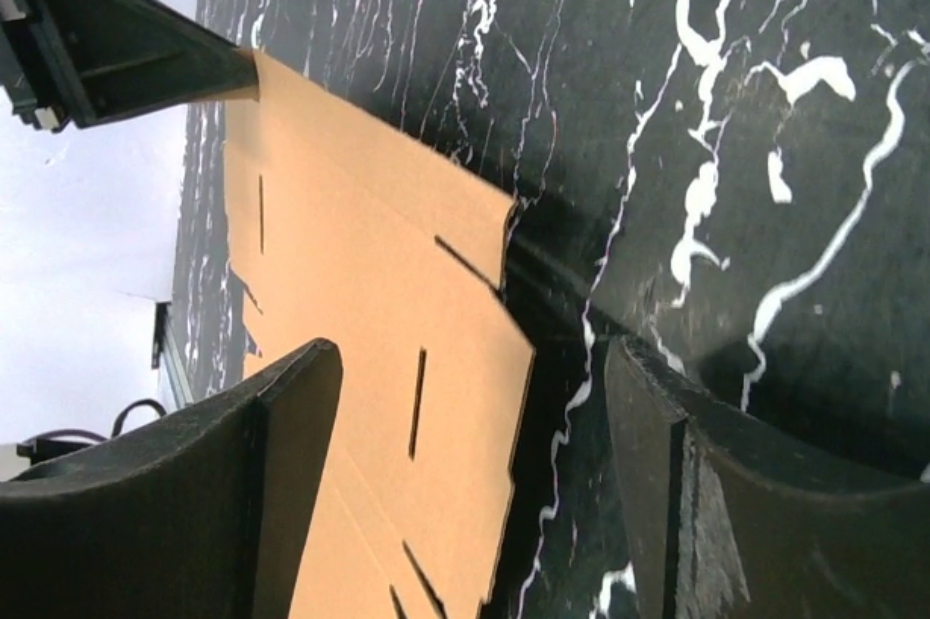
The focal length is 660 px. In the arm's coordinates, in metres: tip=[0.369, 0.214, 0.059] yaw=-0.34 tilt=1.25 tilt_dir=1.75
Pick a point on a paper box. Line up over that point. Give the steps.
Paper box: pixel (359, 268)
Where the gripper would land: (613, 348)
Gap right in the image ≈ -0.131 m
Gap up in the image ≈ 0.032 m
Image right, in the arm's axes = (cos(yaw), sin(yaw)) = (cos(-0.34), sin(-0.34)) = (0.943, -0.333)
Image up, in the arm's axes = (-sin(yaw), cos(yaw)) = (0.333, 0.943)
Move = gap right · image right + gap up · image up = -0.131 · (0.943, -0.333) + 0.032 · (0.333, 0.943) = (-0.113, 0.074) m
New position = tip + move = (0.369, 0.214) + (-0.113, 0.074) = (0.256, 0.288) m
Distance to move = √((-0.113)² + 0.074²) = 0.135 m
Lined up already (within 0.02 m)? 0.135 ≥ 0.02, so no
